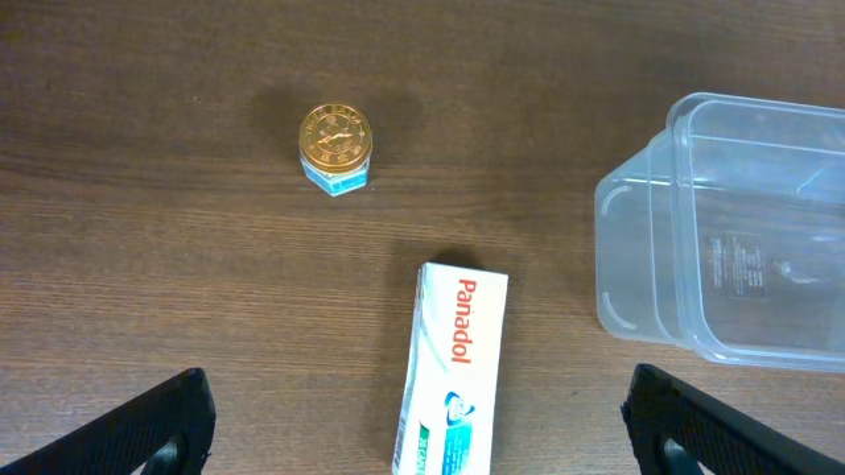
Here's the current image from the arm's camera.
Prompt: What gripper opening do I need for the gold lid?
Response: roughly 38 mm

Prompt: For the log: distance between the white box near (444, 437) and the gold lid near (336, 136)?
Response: Estimated: 173 mm.

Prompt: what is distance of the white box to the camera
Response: 230 mm or so.

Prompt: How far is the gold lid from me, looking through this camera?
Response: That's 235 mm.

